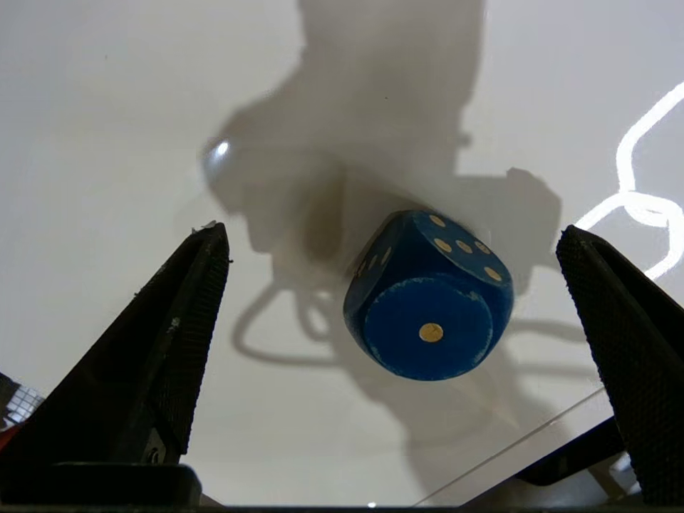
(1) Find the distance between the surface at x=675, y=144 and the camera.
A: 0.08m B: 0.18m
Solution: B: 0.18m
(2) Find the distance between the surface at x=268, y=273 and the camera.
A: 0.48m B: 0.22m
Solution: B: 0.22m
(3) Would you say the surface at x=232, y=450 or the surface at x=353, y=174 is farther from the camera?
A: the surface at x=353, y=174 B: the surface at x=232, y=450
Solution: B: the surface at x=232, y=450
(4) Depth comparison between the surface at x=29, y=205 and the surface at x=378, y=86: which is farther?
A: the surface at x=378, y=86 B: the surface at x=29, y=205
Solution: B: the surface at x=29, y=205
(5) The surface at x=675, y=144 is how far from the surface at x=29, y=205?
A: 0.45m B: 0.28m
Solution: B: 0.28m
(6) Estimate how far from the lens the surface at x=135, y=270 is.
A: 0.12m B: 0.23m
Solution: B: 0.23m
